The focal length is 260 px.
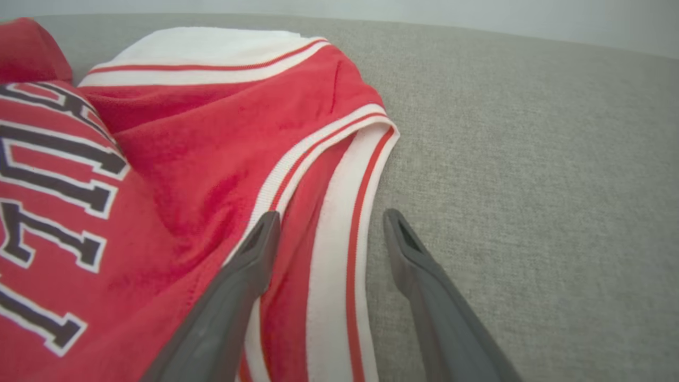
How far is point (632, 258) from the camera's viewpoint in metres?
0.11

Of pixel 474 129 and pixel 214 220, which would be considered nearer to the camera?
pixel 214 220

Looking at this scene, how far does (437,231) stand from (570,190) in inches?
2.91

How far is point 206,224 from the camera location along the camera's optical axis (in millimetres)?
112

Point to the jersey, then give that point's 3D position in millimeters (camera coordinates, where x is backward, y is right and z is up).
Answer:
(185, 159), at (-128, -77, 26)

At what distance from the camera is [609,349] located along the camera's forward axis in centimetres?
8.9

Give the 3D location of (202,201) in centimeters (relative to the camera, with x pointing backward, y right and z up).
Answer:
(-11.4, -6.1, 0.5)

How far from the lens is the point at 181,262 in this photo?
10.1 centimetres

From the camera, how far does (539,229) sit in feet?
0.38

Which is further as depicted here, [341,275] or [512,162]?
[512,162]

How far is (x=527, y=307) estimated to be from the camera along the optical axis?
0.10 meters

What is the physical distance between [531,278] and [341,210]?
0.272ft

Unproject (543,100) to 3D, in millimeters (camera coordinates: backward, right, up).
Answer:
(-168, 134, 74)

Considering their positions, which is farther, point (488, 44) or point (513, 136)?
point (488, 44)

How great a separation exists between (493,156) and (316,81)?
10.8cm

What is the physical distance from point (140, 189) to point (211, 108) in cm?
5.4

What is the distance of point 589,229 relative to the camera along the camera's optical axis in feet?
0.38

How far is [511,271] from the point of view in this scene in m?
0.11
